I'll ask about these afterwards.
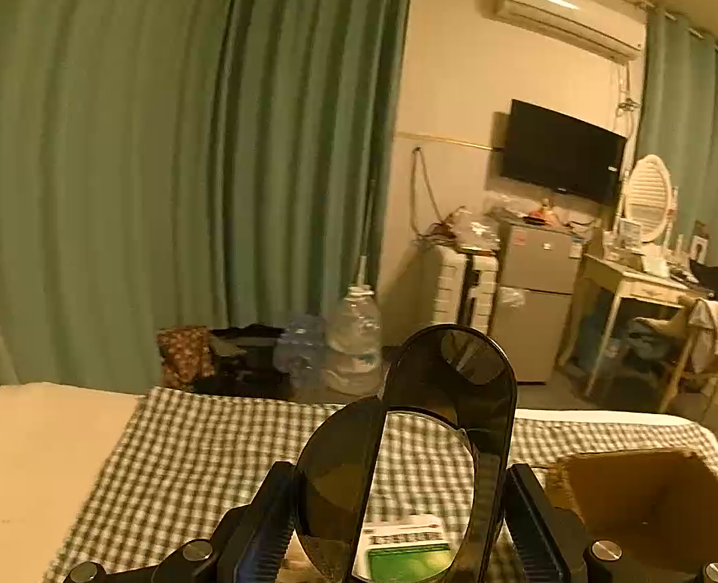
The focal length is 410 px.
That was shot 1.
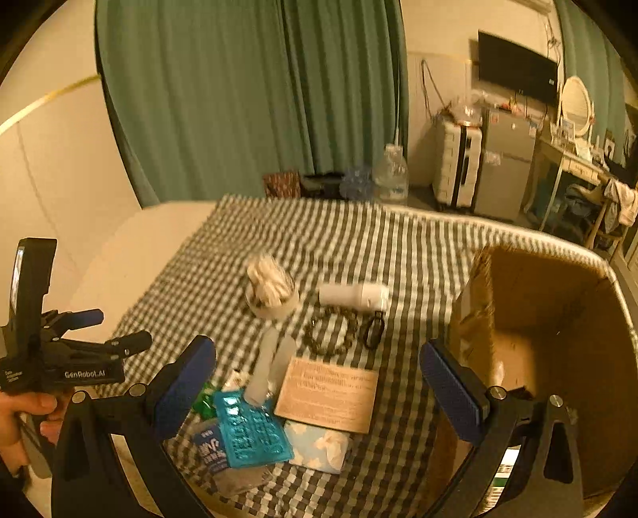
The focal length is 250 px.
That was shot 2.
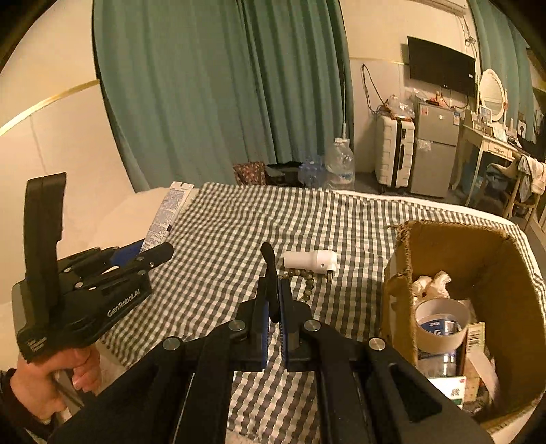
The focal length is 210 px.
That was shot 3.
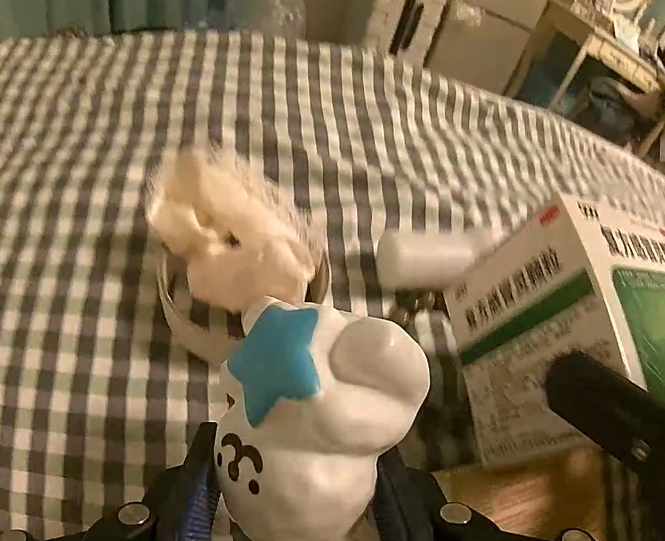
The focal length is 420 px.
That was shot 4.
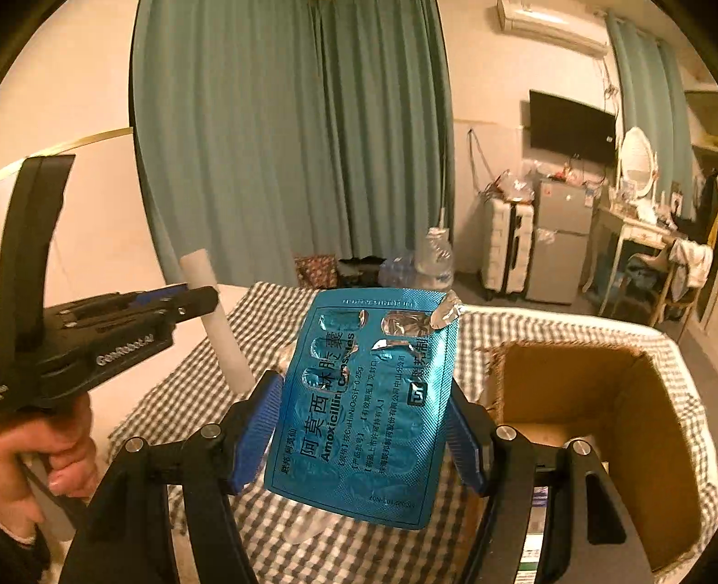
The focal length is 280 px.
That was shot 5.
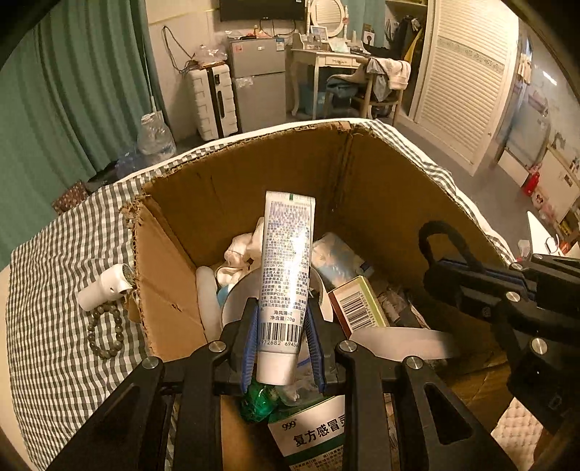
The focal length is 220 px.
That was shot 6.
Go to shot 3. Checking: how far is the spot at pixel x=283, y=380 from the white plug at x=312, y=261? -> 0.2 meters
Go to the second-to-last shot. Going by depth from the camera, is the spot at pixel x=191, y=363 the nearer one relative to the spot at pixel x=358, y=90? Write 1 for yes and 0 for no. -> 1
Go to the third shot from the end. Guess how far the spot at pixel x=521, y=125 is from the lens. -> 0.4 meters
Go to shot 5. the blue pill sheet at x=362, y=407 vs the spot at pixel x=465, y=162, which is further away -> the spot at pixel x=465, y=162
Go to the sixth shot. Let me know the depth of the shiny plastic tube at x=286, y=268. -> 0.1 meters
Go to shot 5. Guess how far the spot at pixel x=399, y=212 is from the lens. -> 2.1 meters
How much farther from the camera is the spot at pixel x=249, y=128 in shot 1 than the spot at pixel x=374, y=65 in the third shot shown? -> 0.7 meters
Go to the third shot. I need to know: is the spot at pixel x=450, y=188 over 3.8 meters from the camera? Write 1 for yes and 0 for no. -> 0
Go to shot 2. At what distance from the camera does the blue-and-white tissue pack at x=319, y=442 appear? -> 0.2 meters
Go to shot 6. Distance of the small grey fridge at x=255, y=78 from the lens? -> 1.2 meters
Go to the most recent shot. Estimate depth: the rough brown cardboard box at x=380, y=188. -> 0.2 meters
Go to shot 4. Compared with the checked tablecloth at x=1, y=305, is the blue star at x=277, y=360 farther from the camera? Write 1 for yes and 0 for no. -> 0
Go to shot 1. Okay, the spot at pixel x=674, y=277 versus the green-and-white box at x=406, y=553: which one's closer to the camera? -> the green-and-white box at x=406, y=553
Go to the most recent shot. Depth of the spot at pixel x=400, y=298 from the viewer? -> 0.2 meters
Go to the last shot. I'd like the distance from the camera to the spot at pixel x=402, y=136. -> 0.5 meters
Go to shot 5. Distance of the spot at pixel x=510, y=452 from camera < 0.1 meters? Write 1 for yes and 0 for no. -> 1
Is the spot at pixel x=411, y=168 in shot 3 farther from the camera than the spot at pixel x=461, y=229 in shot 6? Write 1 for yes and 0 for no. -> 1
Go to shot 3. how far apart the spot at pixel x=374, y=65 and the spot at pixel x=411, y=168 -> 1.0 meters
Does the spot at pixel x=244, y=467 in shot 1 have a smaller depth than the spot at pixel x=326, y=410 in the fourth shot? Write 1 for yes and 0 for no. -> 0
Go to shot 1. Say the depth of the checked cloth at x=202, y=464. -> 0.5 meters
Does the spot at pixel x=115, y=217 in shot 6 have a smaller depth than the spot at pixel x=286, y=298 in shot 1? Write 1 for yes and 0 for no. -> 1
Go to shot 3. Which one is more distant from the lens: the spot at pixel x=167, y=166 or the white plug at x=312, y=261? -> the spot at pixel x=167, y=166
